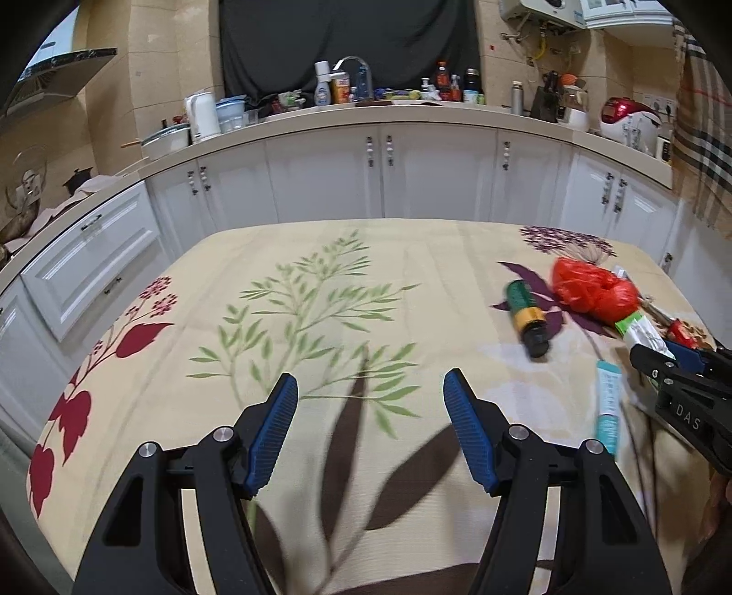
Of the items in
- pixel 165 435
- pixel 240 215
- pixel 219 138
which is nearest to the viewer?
pixel 165 435

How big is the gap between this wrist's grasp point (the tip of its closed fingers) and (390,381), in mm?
53

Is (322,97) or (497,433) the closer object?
(497,433)

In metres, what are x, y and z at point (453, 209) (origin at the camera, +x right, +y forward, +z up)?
(0.332, 1.035, 0.389)

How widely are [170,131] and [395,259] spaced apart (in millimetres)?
1351

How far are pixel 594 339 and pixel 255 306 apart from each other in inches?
12.25

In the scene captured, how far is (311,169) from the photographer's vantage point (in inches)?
37.59

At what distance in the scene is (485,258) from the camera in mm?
292

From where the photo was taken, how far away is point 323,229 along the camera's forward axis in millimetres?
378

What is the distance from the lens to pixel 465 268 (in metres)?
0.276

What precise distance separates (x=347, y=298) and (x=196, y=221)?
121.0 cm

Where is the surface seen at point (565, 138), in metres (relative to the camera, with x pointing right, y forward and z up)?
(0.764, 0.745, 0.660)

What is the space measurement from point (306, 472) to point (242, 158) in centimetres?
114.3

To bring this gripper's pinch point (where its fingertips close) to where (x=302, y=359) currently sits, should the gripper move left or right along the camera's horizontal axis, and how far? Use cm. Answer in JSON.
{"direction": "left", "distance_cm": 4.9}

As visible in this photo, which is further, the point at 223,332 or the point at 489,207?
the point at 489,207

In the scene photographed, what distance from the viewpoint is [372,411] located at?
16.3 centimetres

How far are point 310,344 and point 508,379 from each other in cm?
14.7

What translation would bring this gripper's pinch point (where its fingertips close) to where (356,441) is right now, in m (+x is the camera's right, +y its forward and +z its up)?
(-0.008, 0.017, -0.042)

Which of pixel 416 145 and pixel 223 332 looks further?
pixel 416 145

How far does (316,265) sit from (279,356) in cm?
12.9

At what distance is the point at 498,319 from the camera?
8.51 inches

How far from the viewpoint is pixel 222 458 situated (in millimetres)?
60

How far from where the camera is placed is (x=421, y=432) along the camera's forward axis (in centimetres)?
14.9

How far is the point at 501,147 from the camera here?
842 mm

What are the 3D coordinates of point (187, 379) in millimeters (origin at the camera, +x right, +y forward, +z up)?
(-146, 184, -57)

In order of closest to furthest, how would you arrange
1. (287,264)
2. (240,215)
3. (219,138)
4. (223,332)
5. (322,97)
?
(223,332) → (287,264) → (219,138) → (240,215) → (322,97)

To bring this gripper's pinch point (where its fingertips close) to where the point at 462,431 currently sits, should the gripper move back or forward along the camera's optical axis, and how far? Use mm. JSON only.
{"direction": "back", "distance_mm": 45}
